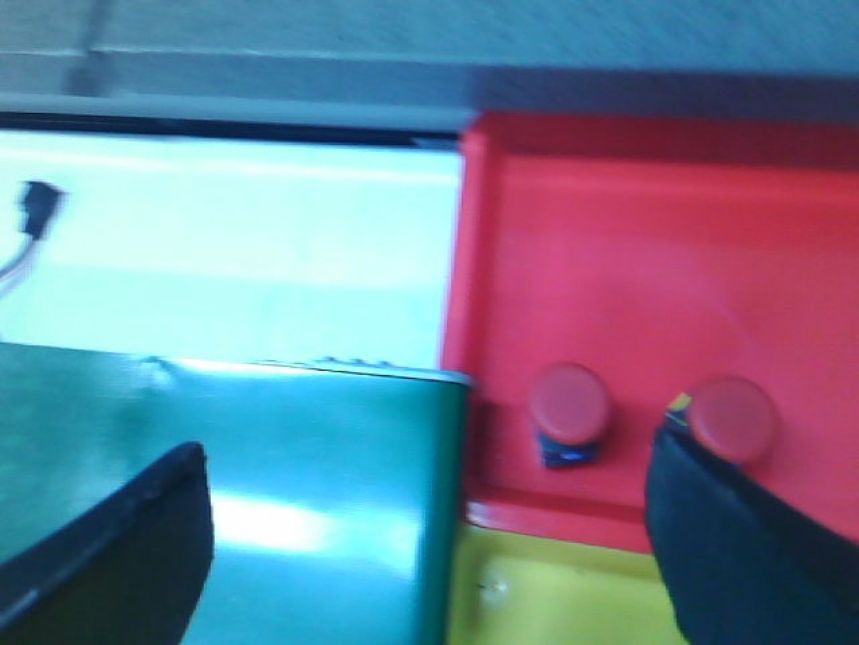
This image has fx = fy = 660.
1. Tell me how far the end effector's fingertips are from the yellow tray at (526, 590). In centimetres, please. No need to be exact.
26
2. fingers to the red button at (571, 402) how far
In centimetres, please. No need to be exact.
19
3. How far away along the pointing direction is the red tray at (661, 254) from the gripper fingertips? In centimetres, please. No need to be exact.
29
4. Check whether the red tray at (661, 254) lies right of the TCP. Reply YES or NO.
YES
